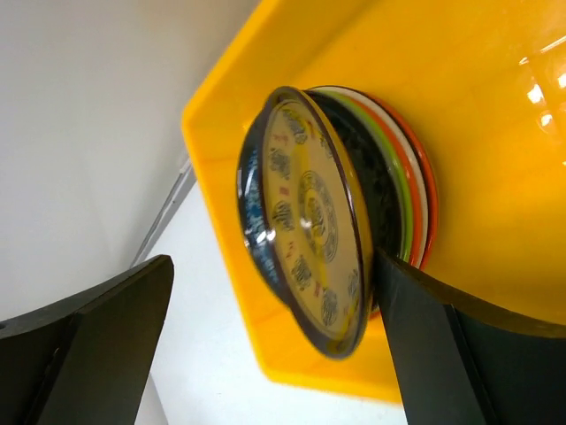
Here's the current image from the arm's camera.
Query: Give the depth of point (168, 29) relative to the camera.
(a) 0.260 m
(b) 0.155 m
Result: (a) 0.260 m
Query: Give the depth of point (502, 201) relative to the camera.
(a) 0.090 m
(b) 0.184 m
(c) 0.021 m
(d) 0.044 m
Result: (b) 0.184 m
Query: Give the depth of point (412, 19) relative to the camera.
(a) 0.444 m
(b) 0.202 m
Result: (b) 0.202 m
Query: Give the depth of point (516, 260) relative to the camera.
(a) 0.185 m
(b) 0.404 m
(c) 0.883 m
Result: (a) 0.185 m
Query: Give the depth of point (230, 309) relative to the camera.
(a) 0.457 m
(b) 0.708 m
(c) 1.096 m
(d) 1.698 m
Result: (a) 0.457 m
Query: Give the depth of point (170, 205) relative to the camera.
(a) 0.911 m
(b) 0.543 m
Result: (b) 0.543 m
